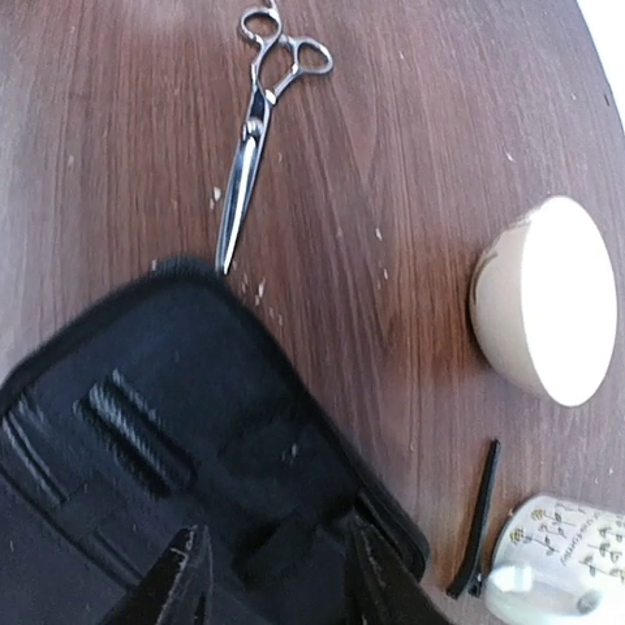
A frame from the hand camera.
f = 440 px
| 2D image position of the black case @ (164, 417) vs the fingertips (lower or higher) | higher |
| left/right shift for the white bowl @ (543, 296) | right by 5 inches |
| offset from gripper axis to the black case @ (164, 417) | left by 2 inches, then down by 1 inch |
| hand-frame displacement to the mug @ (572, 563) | right by 7 inches, then down by 5 inches, then forward by 2 inches |
